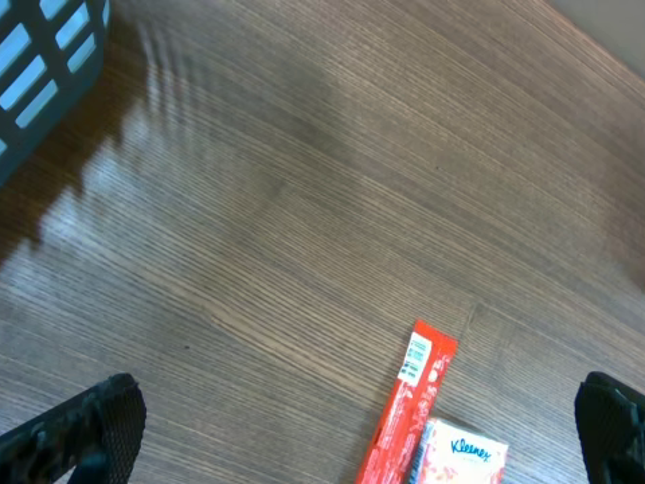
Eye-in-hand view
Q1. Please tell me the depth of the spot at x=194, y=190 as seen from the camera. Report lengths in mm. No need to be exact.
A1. 281

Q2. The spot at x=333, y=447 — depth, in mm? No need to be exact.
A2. 273

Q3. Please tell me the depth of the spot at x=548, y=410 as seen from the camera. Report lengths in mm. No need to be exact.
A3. 310

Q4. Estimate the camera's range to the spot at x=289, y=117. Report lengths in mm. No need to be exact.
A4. 304

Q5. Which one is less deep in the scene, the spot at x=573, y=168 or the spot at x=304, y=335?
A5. spot at x=304, y=335

